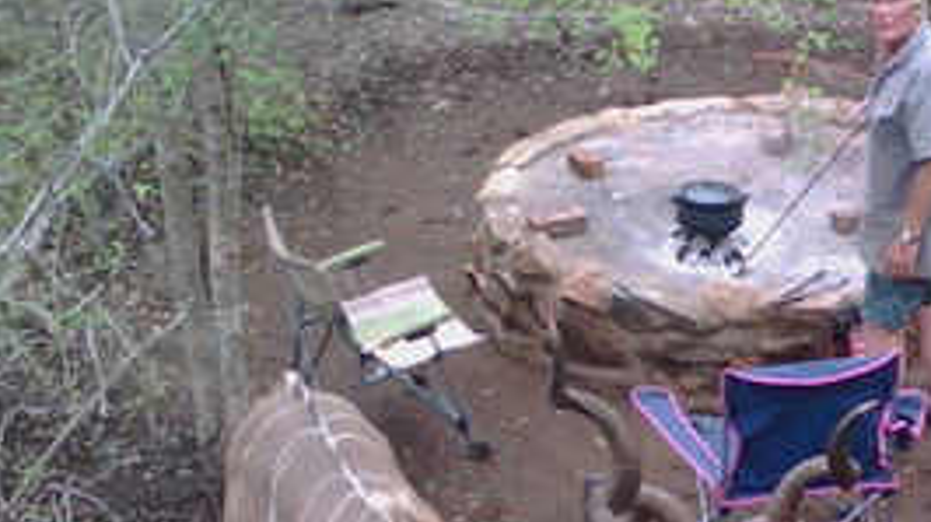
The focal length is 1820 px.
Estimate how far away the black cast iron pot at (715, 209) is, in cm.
707.8
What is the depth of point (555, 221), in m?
7.32
